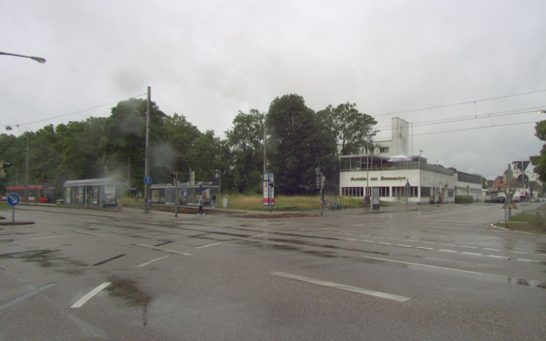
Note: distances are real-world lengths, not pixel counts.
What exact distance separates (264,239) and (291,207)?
24493 millimetres

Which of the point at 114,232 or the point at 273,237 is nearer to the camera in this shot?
the point at 273,237

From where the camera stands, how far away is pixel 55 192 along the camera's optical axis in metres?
76.5

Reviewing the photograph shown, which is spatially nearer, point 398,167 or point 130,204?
point 398,167

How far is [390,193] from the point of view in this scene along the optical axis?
187 feet

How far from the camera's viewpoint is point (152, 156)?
75.6 m

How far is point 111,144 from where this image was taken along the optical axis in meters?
71.3

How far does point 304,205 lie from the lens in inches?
1581

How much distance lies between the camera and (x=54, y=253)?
33.7 feet

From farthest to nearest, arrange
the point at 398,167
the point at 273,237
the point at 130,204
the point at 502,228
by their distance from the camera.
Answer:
the point at 130,204
the point at 398,167
the point at 502,228
the point at 273,237

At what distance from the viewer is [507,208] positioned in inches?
892

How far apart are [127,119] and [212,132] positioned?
1586cm

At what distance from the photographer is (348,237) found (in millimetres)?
14869

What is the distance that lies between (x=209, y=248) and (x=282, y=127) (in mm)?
54398

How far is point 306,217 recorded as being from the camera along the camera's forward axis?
30.6m

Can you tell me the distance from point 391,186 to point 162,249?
50407 mm

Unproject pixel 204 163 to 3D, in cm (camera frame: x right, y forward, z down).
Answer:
(-1312, 7727, -128)

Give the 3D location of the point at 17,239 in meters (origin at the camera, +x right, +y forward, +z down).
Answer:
(-8.68, 13.93, 2.29)

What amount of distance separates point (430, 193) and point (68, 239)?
179 ft

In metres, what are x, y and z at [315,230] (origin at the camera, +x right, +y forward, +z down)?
(2.04, 18.40, 2.75)

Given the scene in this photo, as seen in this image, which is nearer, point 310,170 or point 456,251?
point 456,251

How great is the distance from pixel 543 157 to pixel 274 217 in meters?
35.9

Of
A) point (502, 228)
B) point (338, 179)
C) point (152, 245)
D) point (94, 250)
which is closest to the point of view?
point (94, 250)
